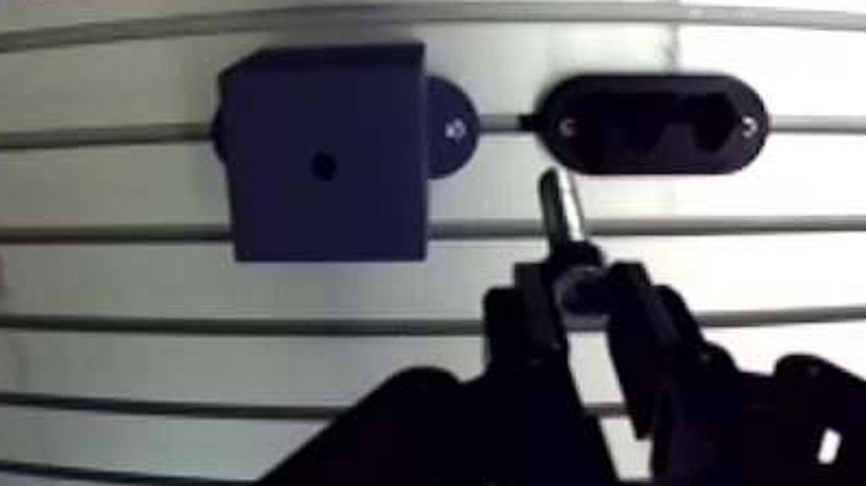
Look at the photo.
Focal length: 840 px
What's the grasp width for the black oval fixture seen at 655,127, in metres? That'd be about 0.044 m.
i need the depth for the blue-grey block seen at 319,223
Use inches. Roughly 12.3 in.
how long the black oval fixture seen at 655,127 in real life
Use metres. Roughly 0.112 m.
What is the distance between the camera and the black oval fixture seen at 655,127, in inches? Estimated at 13.8 in.
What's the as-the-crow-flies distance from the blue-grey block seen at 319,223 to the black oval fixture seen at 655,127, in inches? 5.9 in
